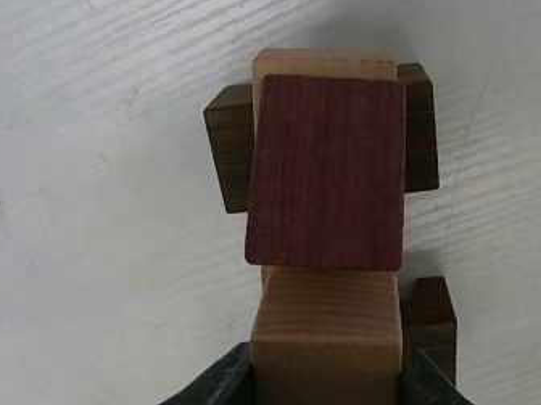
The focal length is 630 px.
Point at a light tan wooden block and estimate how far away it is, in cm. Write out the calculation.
Location: (326, 396)
Edges: (251, 362), (401, 362)
Size in pixels = 401 - 251 = 150 px
Physical size ≈ 3.0 cm
Depth = focal length · physical size / size in pixels = 630 · 3.0 / 150 = 12.6 cm
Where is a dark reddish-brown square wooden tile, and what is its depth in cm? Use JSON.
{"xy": [326, 192], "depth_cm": 12.2}
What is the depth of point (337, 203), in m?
0.121
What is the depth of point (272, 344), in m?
0.124
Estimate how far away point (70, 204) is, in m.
0.205
